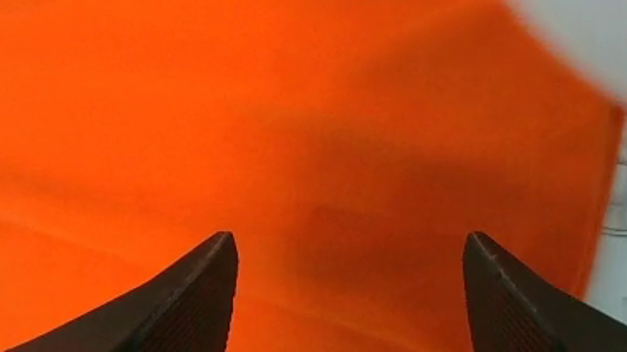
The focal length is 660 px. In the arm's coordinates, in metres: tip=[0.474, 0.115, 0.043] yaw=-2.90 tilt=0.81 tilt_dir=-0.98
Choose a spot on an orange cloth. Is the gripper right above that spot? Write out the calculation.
Orange cloth: pixel (57, 96)
Spot straight below the gripper: (386, 221)
Gap right in the image ≈ -0.109 m
Gap up in the image ≈ 0.032 m
Image right, in the arm's axes = (cos(yaw), sin(yaw)) = (cos(-2.90), sin(-2.90)) = (-0.971, -0.239)
Image up, in the arm's axes = (-sin(yaw), cos(yaw)) = (0.239, -0.971)
Move = gap right × image right + gap up × image up = -0.109 × (-0.971, -0.239) + 0.032 × (0.239, -0.971) = (0.113, -0.005) m
New position = tip + move = (0.474, 0.115) + (0.113, -0.005) = (0.587, 0.110) m
Length of the move = √(0.113² + (-0.005)²) = 0.113 m
Lined up (within 0.02 m)? 0.113 ≥ 0.02, so no
